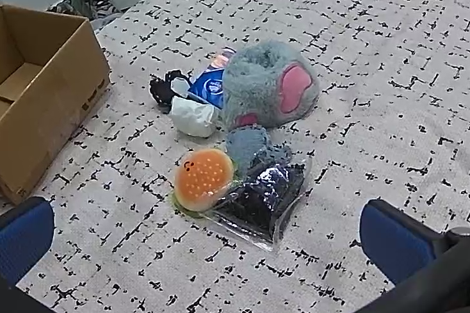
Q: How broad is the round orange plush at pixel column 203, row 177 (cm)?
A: 6.1 centimetres
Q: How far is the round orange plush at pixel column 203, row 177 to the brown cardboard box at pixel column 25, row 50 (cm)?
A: 32.9 centimetres
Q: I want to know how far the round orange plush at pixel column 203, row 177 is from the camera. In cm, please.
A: 41.1 centimetres
